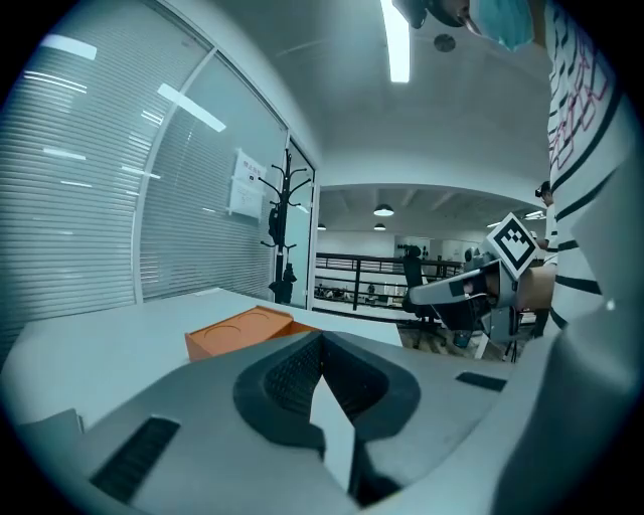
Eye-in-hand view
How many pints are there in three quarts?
There are six pints in three quarts.
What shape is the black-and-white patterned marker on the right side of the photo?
Square, tilted like a diamond
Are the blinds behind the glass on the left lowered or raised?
The blinds are lowered across the glass.
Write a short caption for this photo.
Gripper's view of a bright office
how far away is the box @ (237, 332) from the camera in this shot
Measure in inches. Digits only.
12.5
